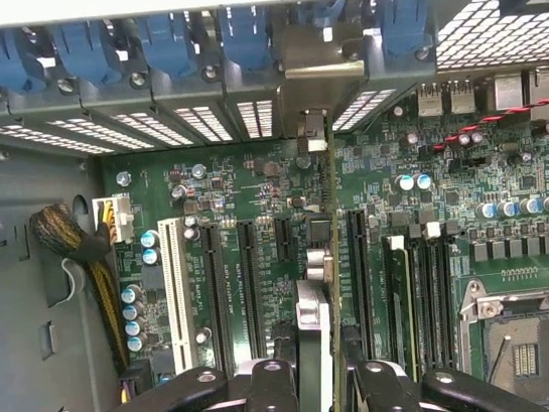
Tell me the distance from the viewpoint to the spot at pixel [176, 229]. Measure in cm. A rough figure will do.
About 21 cm
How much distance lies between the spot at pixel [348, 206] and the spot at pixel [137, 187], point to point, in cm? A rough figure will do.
About 12 cm
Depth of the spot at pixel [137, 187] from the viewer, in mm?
About 224 mm
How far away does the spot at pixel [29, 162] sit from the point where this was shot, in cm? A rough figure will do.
About 17 cm
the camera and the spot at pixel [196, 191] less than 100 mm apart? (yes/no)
No
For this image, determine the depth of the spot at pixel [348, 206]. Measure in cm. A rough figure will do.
About 22 cm
